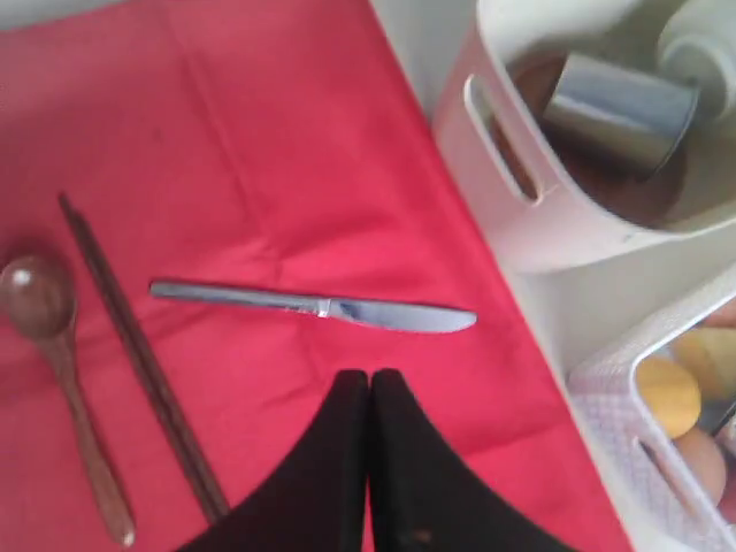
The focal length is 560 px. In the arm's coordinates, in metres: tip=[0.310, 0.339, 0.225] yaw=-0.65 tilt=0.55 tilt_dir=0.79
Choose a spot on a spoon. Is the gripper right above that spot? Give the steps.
Spoon: pixel (37, 292)
Going straight down, the gripper lands at: (327, 376)
Error right in the image ≈ -0.174 m
Error up in the image ≈ 0.046 m
Image right, in the arm's axes = (cos(yaw), sin(yaw)) = (cos(-0.65), sin(-0.65)) = (0.796, -0.605)
Image up, in the arm's axes = (-sin(yaw), cos(yaw)) = (0.605, 0.796)
Move = error right × image right + error up × image up = -0.174 × (0.796, -0.605) + 0.046 × (0.605, 0.796) = (-0.111, 0.142) m
Goal = tip + move = (0.310, 0.339) + (-0.111, 0.142) = (0.199, 0.481) m
Length of the move = √((-0.111)² + 0.142²) = 0.180 m
Lined up (within 0.02 m)? 0.180 ≥ 0.02, so no
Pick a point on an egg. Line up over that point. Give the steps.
Egg: pixel (696, 445)
Going straight down, the gripper lands at: (327, 376)
Error right in the image ≈ 0.222 m
Error up in the image ≈ -0.035 m
Image right, in the arm's axes = (cos(yaw), sin(yaw)) = (cos(-0.65), sin(-0.65)) = (0.796, -0.605)
Image up, in the arm's axes = (-sin(yaw), cos(yaw)) = (0.605, 0.796)
Move = error right × image right + error up × image up = 0.222 × (0.796, -0.605) + (-0.035) × (0.605, 0.796) = (0.156, -0.162) m
Goal = tip + move = (0.310, 0.339) + (0.156, -0.162) = (0.466, 0.177) m
Length of the move = √(0.156² + (-0.162)²) = 0.225 m
Lined up before the move (within 0.02 m)? 0.225 ≥ 0.02, so no
